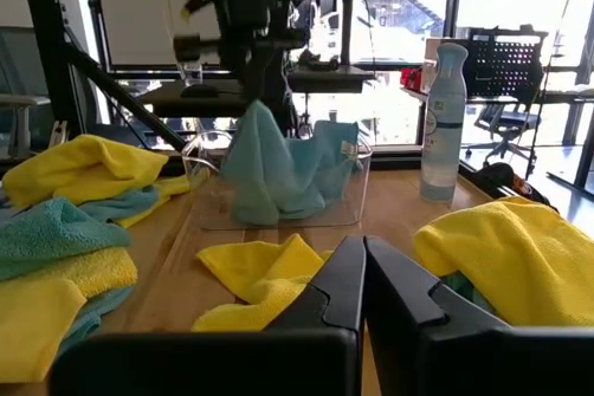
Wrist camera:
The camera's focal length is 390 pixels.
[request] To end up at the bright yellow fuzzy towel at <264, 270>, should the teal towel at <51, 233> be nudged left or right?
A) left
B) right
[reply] B
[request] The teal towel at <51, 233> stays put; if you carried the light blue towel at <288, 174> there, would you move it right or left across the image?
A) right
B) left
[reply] B
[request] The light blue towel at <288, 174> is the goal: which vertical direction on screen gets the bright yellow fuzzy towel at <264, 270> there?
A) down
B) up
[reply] B
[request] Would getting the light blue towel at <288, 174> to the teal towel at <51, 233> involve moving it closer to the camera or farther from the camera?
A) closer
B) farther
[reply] A
